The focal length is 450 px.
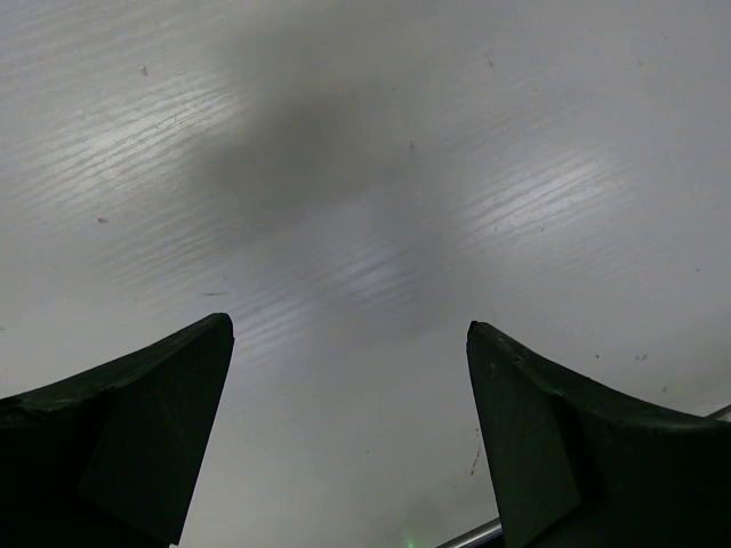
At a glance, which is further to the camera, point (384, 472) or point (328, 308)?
point (384, 472)

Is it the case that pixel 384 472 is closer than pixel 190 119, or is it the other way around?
pixel 190 119

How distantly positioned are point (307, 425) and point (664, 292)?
230 mm

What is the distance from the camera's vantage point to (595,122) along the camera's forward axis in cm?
22.2

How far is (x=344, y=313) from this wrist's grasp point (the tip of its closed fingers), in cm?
8.3

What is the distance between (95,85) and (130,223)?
56mm

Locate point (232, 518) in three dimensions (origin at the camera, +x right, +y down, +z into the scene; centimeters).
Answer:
(-8.1, 14.6, 26.9)

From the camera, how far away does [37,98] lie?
0.17m

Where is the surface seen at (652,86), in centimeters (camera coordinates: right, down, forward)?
(14.3, -9.6, 22.1)

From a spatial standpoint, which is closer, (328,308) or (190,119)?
(190,119)

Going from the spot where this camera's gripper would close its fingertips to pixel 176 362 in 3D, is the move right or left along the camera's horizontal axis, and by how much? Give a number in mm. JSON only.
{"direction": "left", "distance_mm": 40}

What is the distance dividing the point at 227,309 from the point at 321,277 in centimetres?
4.8

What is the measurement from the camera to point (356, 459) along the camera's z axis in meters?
0.27

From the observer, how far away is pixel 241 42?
178 millimetres

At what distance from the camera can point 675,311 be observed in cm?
28.1

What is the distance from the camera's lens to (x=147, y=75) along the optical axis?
0.577ft

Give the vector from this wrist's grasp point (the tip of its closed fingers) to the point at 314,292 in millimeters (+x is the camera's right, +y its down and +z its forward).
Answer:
(-19, -9, 76)

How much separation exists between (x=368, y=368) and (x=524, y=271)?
0.10 metres

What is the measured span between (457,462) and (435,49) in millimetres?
241

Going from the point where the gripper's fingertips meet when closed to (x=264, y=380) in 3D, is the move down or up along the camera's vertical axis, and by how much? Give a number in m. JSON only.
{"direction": "down", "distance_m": 0.038}

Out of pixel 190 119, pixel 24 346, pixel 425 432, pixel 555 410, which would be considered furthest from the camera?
pixel 425 432

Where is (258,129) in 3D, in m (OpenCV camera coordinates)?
(-0.046, -0.064, 0.192)

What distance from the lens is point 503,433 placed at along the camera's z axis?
0.363ft

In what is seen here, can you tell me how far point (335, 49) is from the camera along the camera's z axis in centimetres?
18.6

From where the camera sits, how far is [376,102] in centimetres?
19.7

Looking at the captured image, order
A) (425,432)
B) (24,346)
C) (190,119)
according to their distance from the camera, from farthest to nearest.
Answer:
(425,432) > (24,346) > (190,119)

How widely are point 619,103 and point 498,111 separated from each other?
0.07 metres
